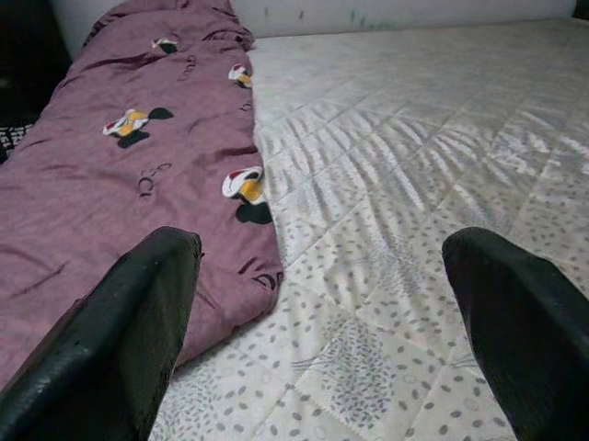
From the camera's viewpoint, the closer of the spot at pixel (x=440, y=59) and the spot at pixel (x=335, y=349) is the spot at pixel (x=335, y=349).
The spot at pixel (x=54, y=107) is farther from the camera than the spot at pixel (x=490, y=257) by 705mm.
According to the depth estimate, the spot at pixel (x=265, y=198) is 521mm from the camera.
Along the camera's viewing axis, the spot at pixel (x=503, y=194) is 533mm out.
